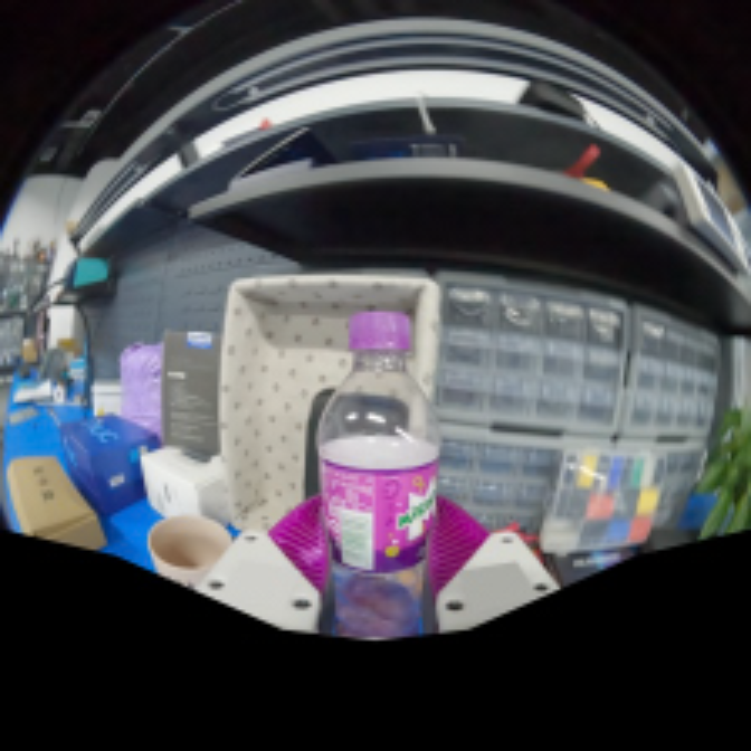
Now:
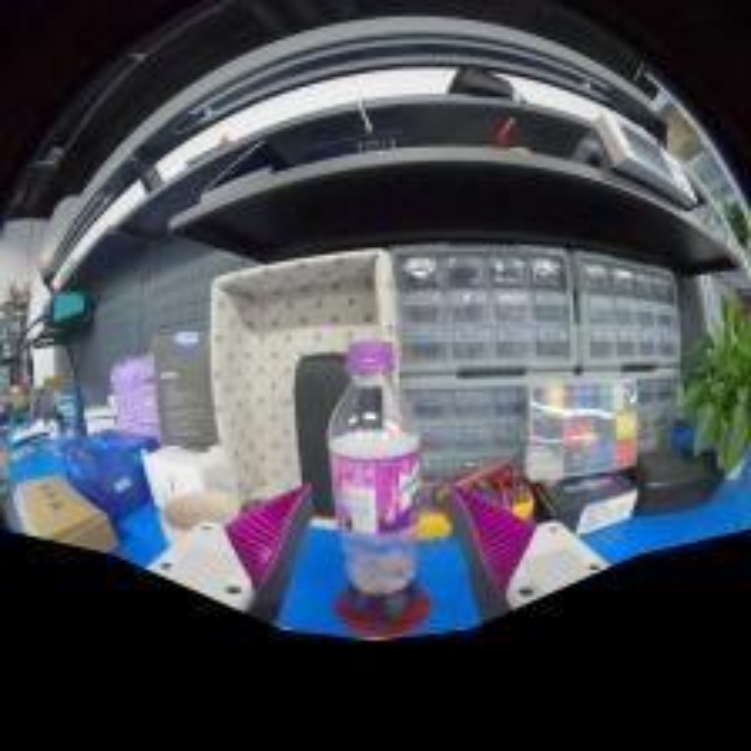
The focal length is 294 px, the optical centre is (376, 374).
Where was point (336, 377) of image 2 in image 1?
hidden
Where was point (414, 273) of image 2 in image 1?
[461, 307]
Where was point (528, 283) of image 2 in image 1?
[583, 336]
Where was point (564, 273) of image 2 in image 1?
[622, 330]
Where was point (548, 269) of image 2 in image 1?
[606, 324]
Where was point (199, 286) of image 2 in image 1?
[225, 276]
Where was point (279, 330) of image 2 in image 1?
[302, 347]
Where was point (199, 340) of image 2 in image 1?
[212, 343]
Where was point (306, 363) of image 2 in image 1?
[325, 398]
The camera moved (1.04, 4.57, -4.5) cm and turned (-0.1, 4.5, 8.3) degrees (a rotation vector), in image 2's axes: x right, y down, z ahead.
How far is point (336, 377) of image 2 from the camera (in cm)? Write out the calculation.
Same point in image 1: hidden, so can't triangulate
Estimated depth ≈ 32.8 cm
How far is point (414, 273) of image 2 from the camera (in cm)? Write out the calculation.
Same point in image 1: (461, 307)
Lens distortion: small
Without the rotation = (461, 307) rotated by (0.1, -4.5, -8.3) degrees = (426, 298)
Parallax in y = 298 − 273 = 25 px
Pixels from centre = 298 − 374 = -76 px
Depth = (focal length × move down − pixels from centre × move ahead) ÷ parallax = (294 × 4.57 − (-76) × (-4.5)) ÷ 25 = (1343.58 − 342) ÷ 25 = 1001.58 ÷ 25 = 40.1 cm
